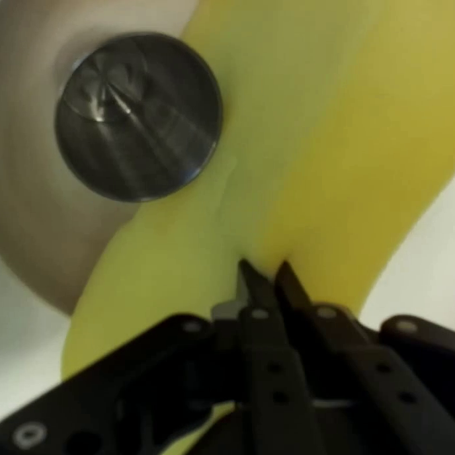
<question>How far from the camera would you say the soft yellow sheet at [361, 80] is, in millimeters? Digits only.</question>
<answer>148</answer>
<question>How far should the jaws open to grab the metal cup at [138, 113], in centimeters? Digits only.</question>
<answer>6.1</answer>
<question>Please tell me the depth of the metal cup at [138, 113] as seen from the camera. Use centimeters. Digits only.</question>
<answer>17.6</answer>
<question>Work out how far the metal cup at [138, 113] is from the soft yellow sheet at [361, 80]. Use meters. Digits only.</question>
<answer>0.076</answer>
